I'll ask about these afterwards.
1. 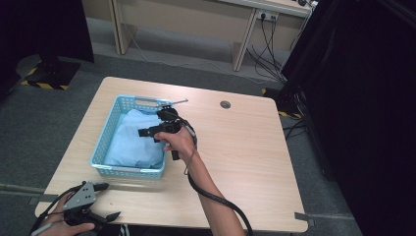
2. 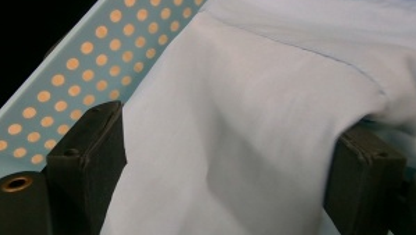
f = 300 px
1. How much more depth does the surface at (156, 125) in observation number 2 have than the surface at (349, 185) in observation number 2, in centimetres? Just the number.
13.1
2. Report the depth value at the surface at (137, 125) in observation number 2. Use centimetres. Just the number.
21.8
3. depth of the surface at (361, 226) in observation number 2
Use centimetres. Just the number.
8.0
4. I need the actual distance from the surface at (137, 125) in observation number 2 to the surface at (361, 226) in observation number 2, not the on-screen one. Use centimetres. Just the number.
16.6
